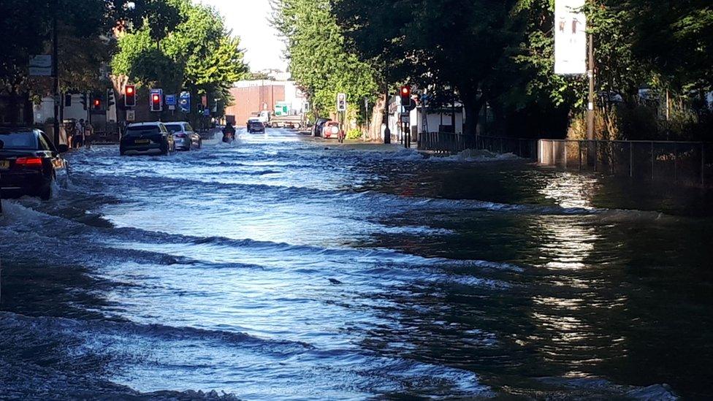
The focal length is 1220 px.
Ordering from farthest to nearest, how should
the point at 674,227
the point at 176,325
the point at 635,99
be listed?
the point at 635,99
the point at 674,227
the point at 176,325

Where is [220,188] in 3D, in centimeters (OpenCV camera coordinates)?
(-338, -29, 3022)

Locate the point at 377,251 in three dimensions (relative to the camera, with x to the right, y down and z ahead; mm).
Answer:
(268, 659, 15711)

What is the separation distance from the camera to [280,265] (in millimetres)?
14570

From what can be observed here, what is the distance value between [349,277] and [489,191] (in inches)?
573

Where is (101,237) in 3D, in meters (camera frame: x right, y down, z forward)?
(-3.71, 0.54, 17.77)

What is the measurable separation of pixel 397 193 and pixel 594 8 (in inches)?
519

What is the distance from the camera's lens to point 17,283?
42.2 feet

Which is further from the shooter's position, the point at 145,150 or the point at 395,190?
the point at 145,150

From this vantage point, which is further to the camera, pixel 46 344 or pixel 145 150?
pixel 145 150

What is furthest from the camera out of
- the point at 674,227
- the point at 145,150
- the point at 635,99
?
the point at 145,150

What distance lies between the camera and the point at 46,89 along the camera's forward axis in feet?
203

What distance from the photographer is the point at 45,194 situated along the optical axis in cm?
2330

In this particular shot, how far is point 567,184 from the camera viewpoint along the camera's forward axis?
29.3m

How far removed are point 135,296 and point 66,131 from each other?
5257 centimetres

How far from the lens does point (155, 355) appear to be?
8859mm

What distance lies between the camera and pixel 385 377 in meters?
7.98

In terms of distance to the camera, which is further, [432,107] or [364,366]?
[432,107]

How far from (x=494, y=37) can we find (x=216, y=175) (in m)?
13.7

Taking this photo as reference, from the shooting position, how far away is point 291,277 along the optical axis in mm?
13461

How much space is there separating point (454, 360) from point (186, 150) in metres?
53.2

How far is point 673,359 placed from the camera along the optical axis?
8.43m

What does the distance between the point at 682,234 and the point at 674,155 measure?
10.4 metres
